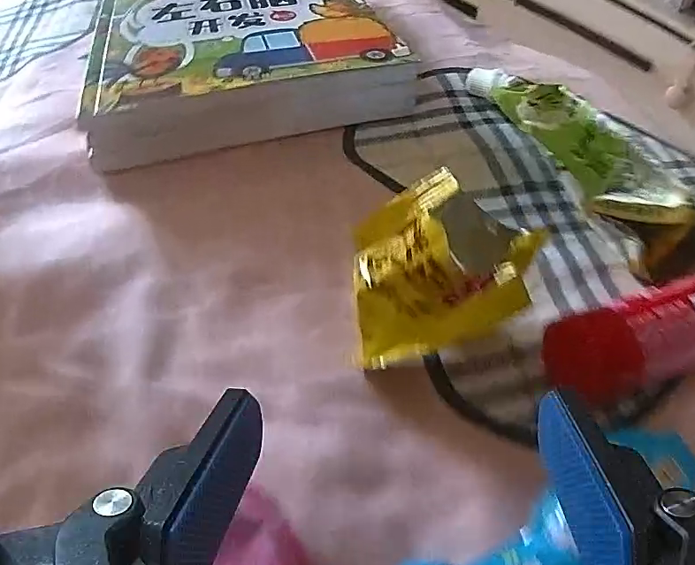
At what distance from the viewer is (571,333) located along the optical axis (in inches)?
6.31

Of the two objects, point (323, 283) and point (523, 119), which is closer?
point (323, 283)

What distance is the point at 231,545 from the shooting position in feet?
0.417

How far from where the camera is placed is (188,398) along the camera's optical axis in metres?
0.166

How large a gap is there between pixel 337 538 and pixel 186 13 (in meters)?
0.273

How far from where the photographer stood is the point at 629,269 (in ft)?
0.660

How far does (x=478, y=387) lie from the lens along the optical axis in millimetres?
172

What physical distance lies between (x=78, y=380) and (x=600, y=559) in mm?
162

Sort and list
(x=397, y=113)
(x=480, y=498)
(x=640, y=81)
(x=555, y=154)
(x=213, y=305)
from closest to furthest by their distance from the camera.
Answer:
(x=480, y=498)
(x=213, y=305)
(x=555, y=154)
(x=397, y=113)
(x=640, y=81)

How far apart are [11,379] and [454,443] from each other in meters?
0.152

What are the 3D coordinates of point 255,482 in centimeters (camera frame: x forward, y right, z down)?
(15.1, -2.7, 5.8)

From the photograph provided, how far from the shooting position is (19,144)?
0.243 metres

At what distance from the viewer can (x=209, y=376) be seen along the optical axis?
0.171 meters

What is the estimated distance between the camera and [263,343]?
0.590ft

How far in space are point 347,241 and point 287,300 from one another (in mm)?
35

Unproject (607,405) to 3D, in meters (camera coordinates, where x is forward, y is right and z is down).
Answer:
(0.165, 0.086, 0.042)

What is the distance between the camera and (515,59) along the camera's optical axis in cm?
29.2

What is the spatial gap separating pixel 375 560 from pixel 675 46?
106.6cm

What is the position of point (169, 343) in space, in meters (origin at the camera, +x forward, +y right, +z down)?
(0.177, -0.060, 0.021)

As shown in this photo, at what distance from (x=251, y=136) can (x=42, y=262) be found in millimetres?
108

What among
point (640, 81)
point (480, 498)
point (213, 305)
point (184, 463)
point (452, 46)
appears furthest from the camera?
point (640, 81)

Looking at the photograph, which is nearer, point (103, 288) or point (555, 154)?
point (103, 288)

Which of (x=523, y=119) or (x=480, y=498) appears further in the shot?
(x=523, y=119)
